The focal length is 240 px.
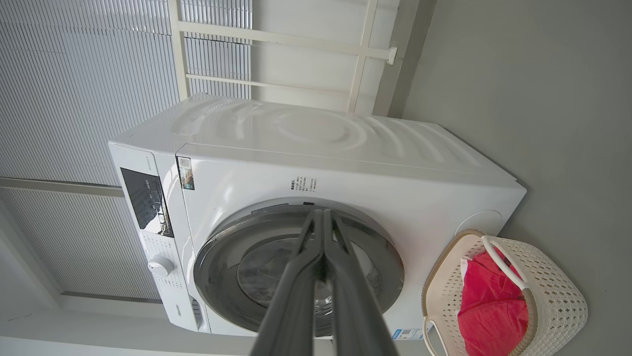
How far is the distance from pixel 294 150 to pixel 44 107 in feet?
5.473

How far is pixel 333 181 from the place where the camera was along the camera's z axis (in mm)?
461

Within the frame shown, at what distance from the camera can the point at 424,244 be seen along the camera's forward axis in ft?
1.816

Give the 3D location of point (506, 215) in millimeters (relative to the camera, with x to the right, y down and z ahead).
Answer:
(420, 38, 523)

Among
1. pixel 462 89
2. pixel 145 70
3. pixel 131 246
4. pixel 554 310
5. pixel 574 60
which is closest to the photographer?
pixel 554 310

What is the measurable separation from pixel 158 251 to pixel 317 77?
112.4 cm

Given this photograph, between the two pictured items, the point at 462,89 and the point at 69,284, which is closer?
the point at 462,89

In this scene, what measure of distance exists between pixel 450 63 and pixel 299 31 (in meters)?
0.733

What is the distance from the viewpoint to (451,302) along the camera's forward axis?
612mm

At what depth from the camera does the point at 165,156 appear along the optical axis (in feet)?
1.395

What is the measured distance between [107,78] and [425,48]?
1.602 metres

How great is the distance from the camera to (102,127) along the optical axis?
136.9 centimetres

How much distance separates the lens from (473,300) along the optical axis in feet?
1.721

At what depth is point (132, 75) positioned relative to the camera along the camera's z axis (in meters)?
1.267

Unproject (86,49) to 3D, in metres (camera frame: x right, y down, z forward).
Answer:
(-1.166, -0.758, 1.178)

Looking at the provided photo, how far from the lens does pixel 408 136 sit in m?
0.715

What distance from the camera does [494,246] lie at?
1.472 feet

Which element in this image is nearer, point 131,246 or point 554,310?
point 554,310

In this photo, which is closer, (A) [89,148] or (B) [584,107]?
(B) [584,107]

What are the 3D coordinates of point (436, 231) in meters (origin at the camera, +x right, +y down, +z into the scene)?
(0.268, 0.074, 0.535)

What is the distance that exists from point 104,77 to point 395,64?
151.3 centimetres

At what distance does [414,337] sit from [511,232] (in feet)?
1.497

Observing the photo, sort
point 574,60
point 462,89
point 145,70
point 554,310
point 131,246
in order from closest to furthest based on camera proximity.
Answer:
point 554,310 < point 574,60 < point 462,89 < point 145,70 < point 131,246
